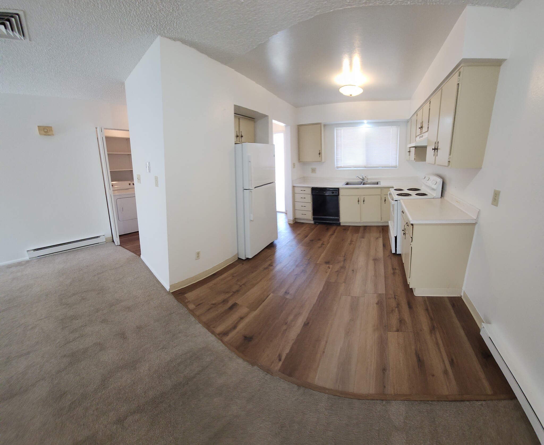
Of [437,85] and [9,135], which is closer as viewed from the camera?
[437,85]

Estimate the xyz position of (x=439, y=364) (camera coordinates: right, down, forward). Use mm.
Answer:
(1126, 953, 1686)

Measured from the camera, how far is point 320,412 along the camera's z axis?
4.61 feet

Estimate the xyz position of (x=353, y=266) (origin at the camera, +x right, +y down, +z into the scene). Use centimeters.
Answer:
(107, 58, 331)

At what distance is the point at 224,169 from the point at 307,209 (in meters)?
2.77

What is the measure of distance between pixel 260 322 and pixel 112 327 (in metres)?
1.31

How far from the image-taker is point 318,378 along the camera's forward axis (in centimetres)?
162

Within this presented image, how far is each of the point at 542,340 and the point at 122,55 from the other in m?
3.99

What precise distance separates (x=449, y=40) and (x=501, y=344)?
2.60 meters

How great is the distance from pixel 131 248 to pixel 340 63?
4.17 metres

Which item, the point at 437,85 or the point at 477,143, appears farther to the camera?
the point at 437,85

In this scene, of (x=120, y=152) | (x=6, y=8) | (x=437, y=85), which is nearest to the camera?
(x=6, y=8)

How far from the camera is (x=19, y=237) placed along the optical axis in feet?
12.3

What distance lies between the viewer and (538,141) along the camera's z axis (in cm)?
150

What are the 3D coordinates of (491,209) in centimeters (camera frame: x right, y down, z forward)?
(177, -10, 203)

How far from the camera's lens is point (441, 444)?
1.22 m

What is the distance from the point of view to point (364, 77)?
3576mm

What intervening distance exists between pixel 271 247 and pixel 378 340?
95.0 inches

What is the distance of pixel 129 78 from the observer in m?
3.11

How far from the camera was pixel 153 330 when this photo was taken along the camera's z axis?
7.09ft

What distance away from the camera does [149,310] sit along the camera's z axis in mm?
2455

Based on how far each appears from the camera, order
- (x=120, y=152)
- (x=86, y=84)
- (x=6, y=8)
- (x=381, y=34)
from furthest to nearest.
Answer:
(x=120, y=152), (x=86, y=84), (x=381, y=34), (x=6, y=8)

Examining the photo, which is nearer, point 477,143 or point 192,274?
point 477,143
